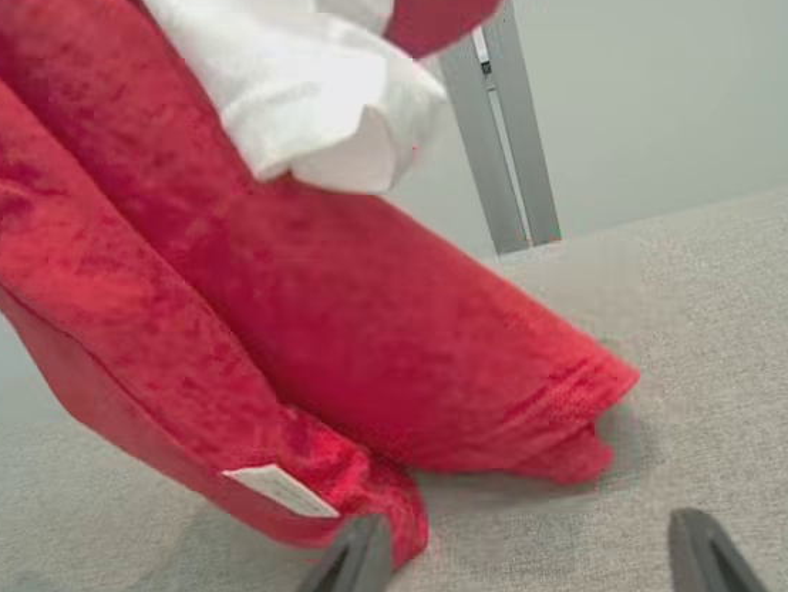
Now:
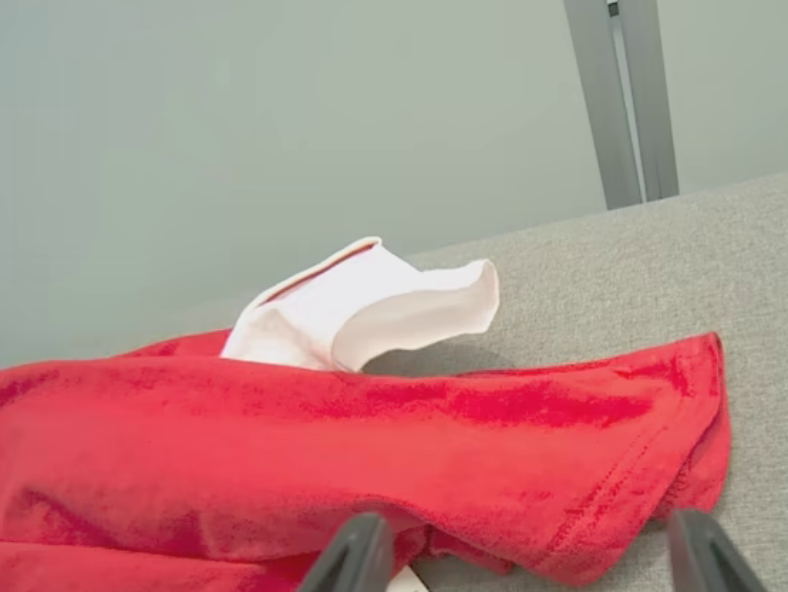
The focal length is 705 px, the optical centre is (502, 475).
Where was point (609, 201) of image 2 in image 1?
[498, 249]
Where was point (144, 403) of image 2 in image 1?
moved
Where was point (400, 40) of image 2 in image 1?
hidden
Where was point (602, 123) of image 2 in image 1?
[485, 177]
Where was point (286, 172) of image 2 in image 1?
hidden
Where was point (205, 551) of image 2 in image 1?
moved
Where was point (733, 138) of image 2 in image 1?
[605, 189]
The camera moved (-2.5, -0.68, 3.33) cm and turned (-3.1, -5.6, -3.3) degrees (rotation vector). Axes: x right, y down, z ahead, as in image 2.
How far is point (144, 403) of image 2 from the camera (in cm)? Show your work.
In image 1: it moved, so can't triangulate
Depth ≈ 25.9 cm
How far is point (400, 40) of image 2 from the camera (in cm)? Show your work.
In image 1: hidden, so can't triangulate
Depth ≈ 64.5 cm
